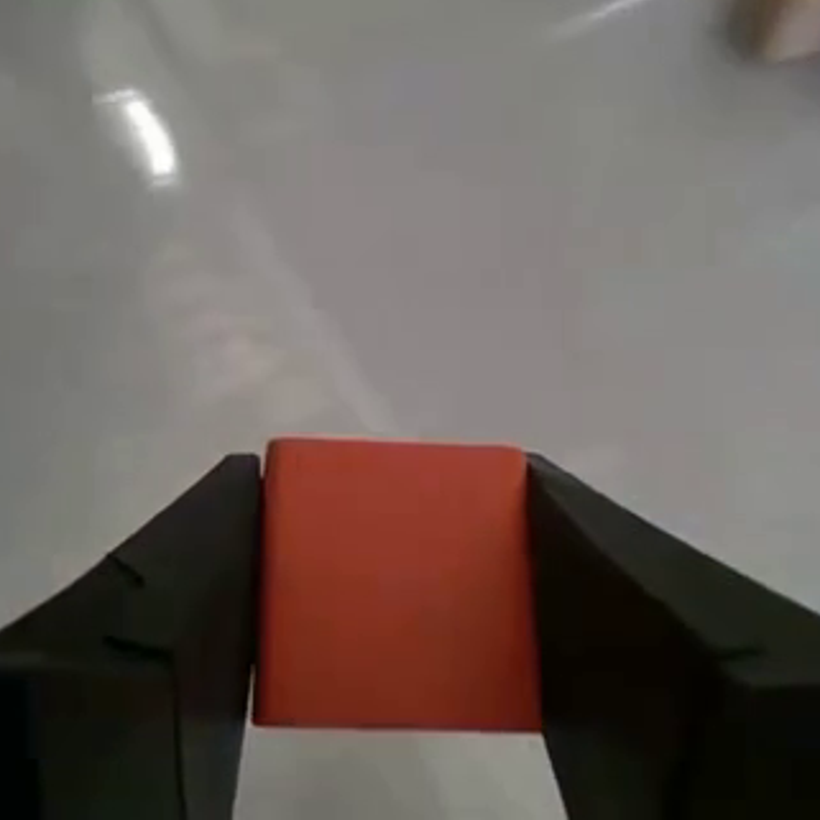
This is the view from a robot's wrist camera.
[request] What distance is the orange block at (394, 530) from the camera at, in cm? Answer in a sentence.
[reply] The estimated depth of the orange block at (394, 530) from the camera is 9.0 cm.
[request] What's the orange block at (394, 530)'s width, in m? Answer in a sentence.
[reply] The orange block at (394, 530) has a width of 0.029 m.
